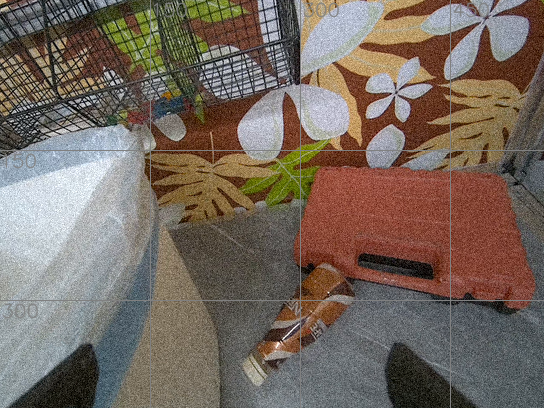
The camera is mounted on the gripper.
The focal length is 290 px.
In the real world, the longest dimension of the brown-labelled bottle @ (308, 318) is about 0.16 meters.
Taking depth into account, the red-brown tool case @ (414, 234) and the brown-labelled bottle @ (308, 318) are 0.18 meters apart.
